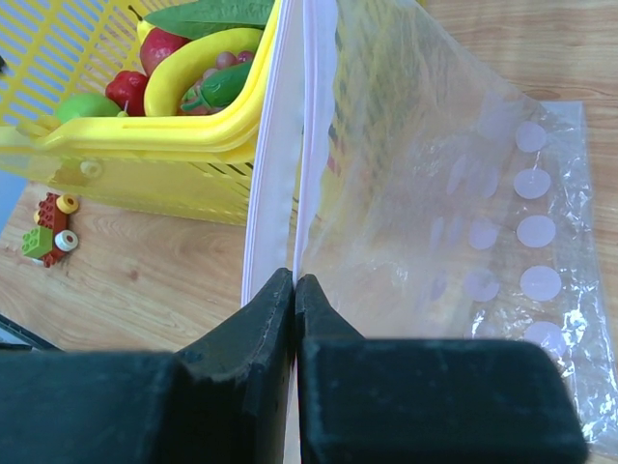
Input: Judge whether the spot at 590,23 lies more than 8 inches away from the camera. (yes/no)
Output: yes
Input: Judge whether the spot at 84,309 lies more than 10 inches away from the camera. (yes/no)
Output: yes
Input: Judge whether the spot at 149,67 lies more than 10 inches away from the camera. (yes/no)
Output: yes
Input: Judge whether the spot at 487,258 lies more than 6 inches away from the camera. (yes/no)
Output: yes
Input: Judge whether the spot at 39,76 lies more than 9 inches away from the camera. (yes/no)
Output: yes
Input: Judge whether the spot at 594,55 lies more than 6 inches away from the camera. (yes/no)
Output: yes
